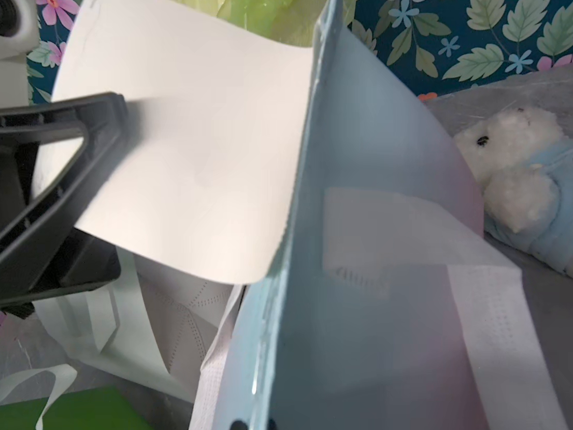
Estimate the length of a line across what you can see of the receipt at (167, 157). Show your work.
Actual size ≈ 7.7 cm
Endpoints: (135, 252), (217, 18)
Apparent size = √((217 - 135)² + (252 - 18)²) = 248 px
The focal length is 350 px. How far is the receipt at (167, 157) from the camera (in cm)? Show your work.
Distance from the camera = focal length × actual size / apparent size = 350 × 7.7 / 248 = 10.9 cm
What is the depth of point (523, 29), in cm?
47.6
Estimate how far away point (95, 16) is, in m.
0.117
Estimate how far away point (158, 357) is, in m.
0.352
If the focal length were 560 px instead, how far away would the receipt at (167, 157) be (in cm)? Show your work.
Distance from the camera = focal length × actual size / apparent size = 560 × 7.7 / 248 = 17.4 cm
